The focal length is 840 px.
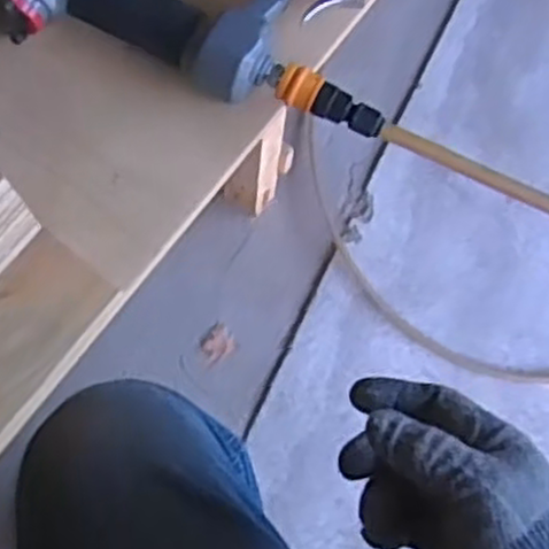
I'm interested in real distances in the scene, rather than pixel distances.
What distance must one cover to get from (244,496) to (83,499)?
101 mm

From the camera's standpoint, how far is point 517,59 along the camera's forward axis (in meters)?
1.180

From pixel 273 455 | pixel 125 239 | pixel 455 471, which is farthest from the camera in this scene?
pixel 273 455

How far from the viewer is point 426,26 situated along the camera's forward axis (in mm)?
1194

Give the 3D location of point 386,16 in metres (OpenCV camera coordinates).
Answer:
(0.165, -0.378, 1.205)

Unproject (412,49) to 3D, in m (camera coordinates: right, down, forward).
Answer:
(0.199, -0.322, 1.186)

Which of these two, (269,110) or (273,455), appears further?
(273,455)

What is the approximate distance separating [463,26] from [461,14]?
0.021m

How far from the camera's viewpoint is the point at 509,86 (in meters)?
1.170

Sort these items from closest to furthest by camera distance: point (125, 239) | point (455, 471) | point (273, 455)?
point (455, 471) → point (125, 239) → point (273, 455)

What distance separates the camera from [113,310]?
0.480m

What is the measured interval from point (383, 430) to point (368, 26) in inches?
34.62

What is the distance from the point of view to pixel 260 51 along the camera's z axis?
1.598 feet

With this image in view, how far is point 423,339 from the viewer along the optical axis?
1093 mm

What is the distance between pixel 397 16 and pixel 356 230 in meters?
0.337

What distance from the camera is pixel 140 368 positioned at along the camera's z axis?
1.044m

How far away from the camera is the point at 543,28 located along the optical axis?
119.5cm

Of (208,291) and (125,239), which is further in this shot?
(208,291)

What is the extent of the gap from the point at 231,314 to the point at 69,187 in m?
0.593

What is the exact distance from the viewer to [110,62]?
53.1 centimetres

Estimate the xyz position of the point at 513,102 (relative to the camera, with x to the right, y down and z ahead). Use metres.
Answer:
(0.332, -0.239, 1.165)

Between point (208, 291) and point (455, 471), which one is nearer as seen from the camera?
point (455, 471)

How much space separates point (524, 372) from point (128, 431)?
2.196 feet
